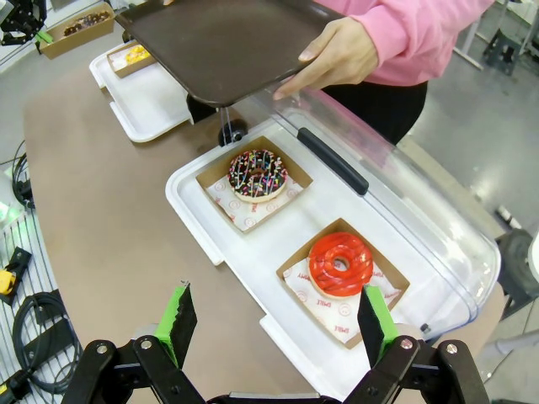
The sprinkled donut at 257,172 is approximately 90 millimetres in width.
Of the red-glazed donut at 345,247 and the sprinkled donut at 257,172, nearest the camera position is the red-glazed donut.
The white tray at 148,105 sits 618 millimetres from the camera.
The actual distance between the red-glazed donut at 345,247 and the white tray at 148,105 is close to 514 millimetres.
